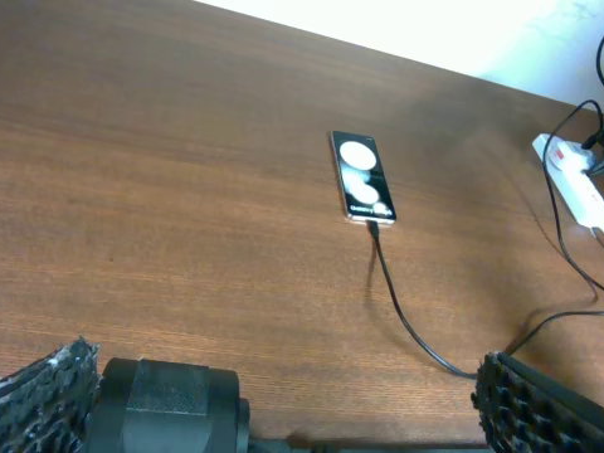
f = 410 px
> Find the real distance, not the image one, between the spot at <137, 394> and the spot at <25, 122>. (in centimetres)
41.6 cm
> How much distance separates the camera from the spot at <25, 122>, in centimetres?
46.1 cm
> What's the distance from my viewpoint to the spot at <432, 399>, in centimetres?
40.9 cm
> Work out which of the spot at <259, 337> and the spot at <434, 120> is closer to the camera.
the spot at <259, 337>
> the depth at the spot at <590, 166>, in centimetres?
71.6 cm
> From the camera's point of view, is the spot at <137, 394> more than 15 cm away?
yes
